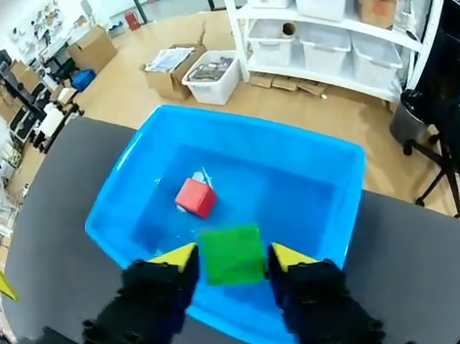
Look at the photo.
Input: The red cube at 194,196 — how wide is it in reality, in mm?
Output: 40 millimetres
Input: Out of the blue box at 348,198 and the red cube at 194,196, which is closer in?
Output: The blue box
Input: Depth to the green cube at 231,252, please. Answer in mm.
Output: 97 millimetres
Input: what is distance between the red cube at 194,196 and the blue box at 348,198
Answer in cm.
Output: 14.0 centimetres
